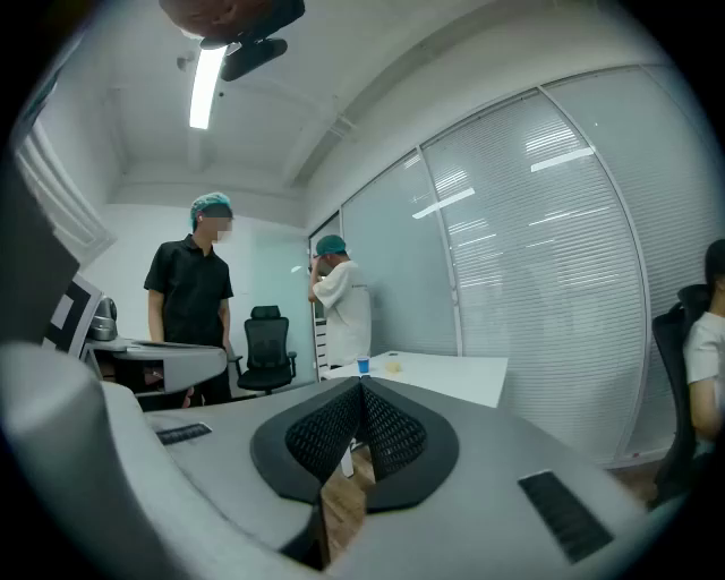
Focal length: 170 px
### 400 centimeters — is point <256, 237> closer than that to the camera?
yes

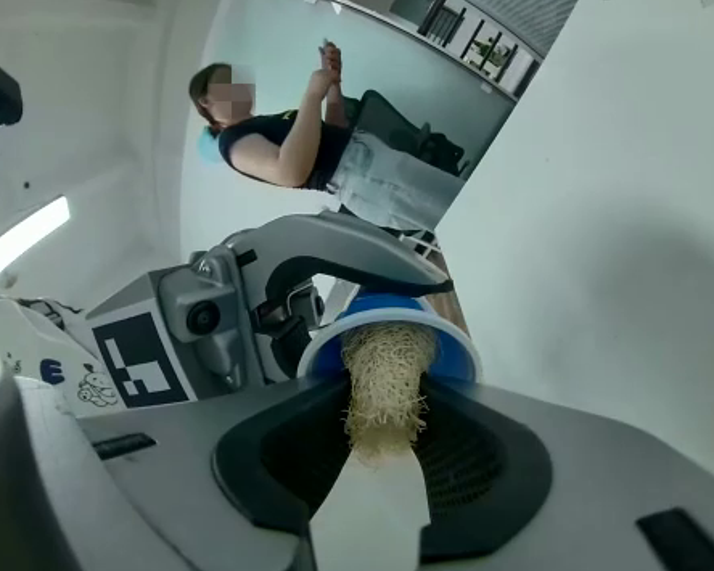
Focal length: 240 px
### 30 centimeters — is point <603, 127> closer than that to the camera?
yes

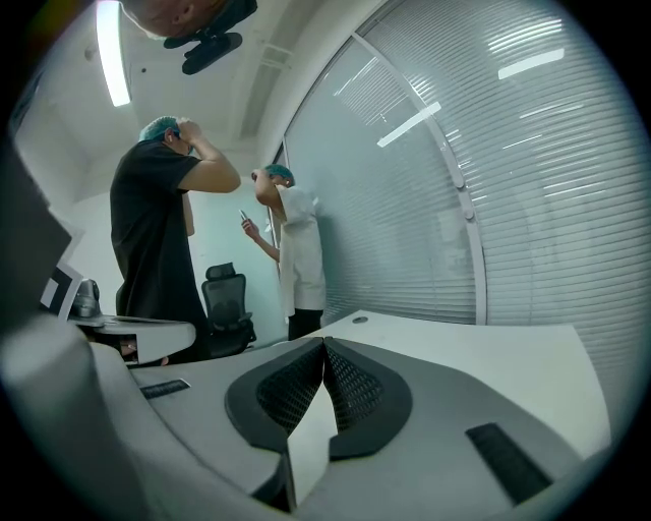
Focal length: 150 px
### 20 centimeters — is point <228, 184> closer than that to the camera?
no

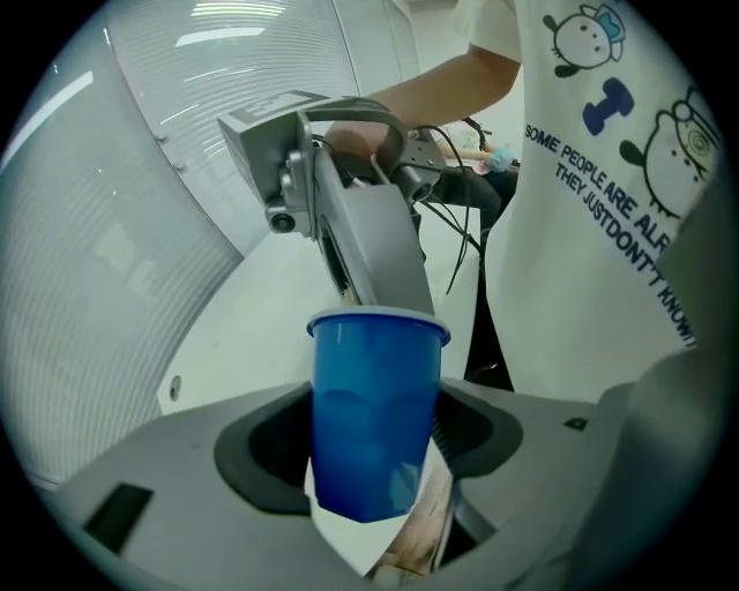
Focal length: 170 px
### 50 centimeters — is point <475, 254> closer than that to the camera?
yes

